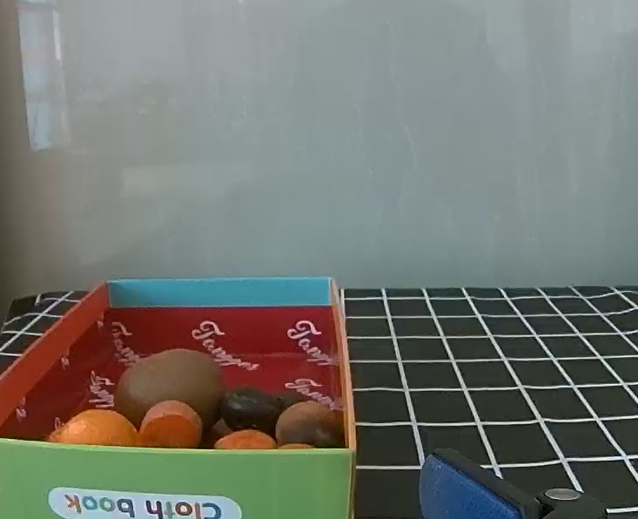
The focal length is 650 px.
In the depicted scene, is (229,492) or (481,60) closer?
(229,492)

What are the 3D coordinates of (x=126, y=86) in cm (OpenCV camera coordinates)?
(-18.5, -17.3, 60.7)

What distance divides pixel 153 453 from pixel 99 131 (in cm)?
47.3

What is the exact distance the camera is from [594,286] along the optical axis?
60.1cm

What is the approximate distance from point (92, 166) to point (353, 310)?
299 mm

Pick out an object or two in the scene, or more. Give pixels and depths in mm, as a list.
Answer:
- box (167, 506): 225 mm
- brown kiwi (171, 388): 320 mm
- dark round fruit (250, 410): 307 mm
- table (541, 393): 393 mm

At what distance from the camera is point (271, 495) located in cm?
22.3

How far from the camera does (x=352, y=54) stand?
0.592 m

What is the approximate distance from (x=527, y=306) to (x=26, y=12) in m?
0.566

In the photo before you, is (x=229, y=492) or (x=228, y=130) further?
(x=228, y=130)

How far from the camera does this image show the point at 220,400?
12.92 inches

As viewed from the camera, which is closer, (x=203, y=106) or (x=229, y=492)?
(x=229, y=492)

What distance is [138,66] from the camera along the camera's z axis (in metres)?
0.602

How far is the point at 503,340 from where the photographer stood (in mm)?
479

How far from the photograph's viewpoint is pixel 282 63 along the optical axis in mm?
596

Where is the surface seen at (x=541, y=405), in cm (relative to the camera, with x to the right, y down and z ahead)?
(13.9, 8.6, 37.7)

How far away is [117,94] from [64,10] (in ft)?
0.353

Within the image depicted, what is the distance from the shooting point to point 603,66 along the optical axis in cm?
58.0
